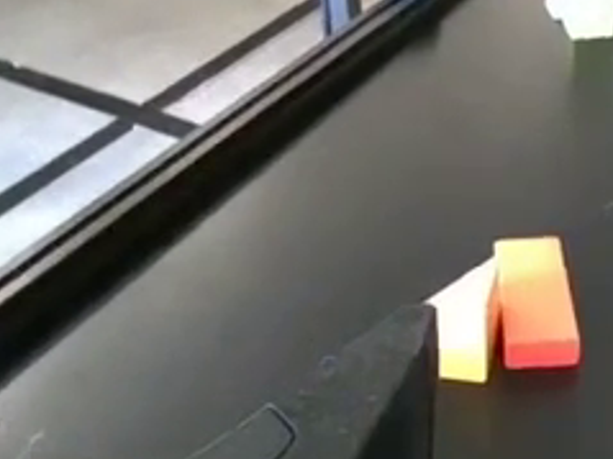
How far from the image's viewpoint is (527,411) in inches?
11.86

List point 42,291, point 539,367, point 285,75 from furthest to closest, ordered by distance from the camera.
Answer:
point 285,75
point 42,291
point 539,367

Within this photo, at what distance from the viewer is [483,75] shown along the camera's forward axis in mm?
495

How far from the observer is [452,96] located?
0.482 m

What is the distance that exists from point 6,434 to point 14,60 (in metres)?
2.400

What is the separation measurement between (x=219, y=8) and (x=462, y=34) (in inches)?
87.63

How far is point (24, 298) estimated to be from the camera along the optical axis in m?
0.385

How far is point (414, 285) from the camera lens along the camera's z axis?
14.39 inches

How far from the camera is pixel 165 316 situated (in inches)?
14.84

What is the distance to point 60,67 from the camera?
8.175 feet

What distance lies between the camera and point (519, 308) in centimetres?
32.1

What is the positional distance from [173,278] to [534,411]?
6.93 inches

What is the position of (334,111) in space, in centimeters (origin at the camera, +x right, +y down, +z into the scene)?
(1.8, -6.8, 48.7)

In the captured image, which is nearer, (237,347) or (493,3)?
(237,347)

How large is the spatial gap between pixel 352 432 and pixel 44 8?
2957 millimetres

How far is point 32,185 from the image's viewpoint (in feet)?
6.702

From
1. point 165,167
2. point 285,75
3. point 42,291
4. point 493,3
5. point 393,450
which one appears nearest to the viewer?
point 393,450

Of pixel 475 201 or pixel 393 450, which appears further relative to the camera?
pixel 475 201

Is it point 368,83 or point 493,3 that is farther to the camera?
point 493,3

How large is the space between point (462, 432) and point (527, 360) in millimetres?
38

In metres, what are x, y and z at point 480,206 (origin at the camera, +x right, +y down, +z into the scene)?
(0.085, -0.011, 0.399)

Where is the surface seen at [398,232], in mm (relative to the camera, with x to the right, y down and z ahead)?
(45, 1, 395)

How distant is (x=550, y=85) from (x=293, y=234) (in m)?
0.184
